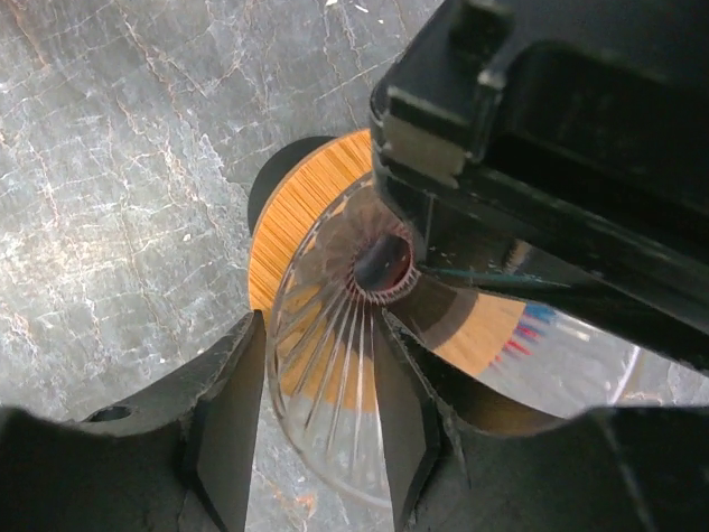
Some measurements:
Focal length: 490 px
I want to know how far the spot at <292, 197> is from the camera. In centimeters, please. 14.7cm
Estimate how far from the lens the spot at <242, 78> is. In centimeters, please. 26.7cm
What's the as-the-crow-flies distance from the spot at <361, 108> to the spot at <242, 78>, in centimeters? 7.1cm
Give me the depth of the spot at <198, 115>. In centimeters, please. 26.6cm
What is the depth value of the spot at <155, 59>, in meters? 0.253m
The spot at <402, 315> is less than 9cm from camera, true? nope
